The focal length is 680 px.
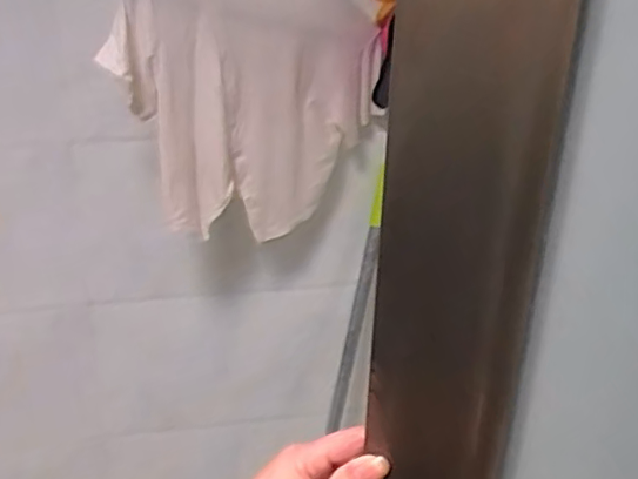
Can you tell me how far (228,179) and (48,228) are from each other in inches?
12.03

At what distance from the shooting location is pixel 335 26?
2.849ft

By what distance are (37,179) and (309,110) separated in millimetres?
426

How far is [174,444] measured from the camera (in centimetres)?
117.3

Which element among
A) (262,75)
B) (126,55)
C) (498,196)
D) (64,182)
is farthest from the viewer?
(64,182)

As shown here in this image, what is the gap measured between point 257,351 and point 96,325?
0.268 m

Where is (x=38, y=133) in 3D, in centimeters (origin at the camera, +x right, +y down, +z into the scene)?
(-41.1, -15.6, 97.4)

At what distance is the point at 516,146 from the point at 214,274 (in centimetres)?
84.6

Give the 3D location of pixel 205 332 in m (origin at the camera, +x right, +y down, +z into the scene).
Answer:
(-0.190, 0.156, 1.127)

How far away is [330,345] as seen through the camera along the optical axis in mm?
1156

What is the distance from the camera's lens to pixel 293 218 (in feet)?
3.199

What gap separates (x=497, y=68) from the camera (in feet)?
0.902

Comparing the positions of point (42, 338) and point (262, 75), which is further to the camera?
point (42, 338)

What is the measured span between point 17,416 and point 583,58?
43.24 inches

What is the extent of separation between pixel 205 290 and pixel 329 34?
1.496 ft

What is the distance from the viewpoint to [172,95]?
2.723 ft

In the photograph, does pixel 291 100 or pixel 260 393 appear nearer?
pixel 291 100

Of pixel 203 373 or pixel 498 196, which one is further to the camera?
pixel 203 373

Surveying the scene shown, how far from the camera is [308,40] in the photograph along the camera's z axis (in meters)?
0.849

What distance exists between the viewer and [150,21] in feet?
2.399

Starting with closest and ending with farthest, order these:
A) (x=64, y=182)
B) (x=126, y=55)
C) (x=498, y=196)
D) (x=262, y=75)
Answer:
(x=498, y=196), (x=126, y=55), (x=262, y=75), (x=64, y=182)

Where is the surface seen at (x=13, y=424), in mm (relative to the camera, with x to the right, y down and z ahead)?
(-505, 306, 1104)

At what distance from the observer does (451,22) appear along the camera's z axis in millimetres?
278
